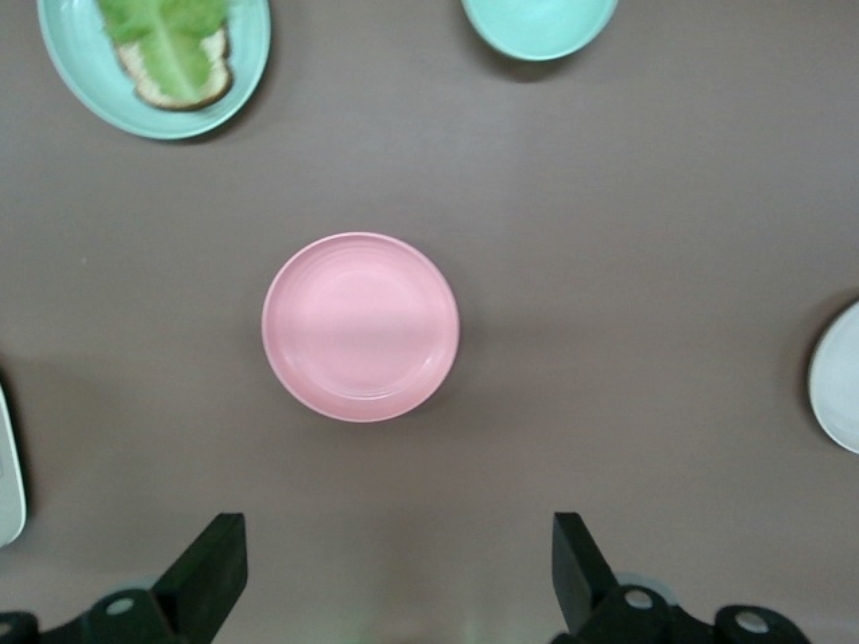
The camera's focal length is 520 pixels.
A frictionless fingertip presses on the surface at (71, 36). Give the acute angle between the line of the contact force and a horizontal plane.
66°
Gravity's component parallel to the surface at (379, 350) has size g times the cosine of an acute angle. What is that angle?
89°
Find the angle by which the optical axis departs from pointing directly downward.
13°
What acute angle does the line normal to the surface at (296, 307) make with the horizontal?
68°
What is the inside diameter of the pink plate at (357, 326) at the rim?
18.7 cm
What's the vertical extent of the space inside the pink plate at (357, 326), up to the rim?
2.0 cm
